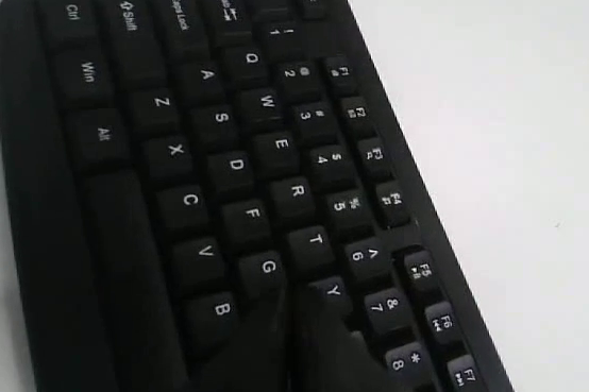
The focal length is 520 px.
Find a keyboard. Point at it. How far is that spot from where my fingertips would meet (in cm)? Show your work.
Where the fingertips would meet: pixel (291, 353), depth ≈ 12.0 cm
Keyboard: pixel (205, 150), depth ≈ 18.2 cm
Ahead = object depth - fingertip depth = 18.2 - 12.0 = 6.2 cm
Right of the fingertips ≈ -2.9 cm
Down from the fingertips ≈ -5.3 cm
Total distance = √(ahead² + right² + down²) = √(6.2² + (-2.9)² + (-5.3)²) = 8.7 cm
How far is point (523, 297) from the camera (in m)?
0.228
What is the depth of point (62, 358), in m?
0.151
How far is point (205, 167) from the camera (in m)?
0.179
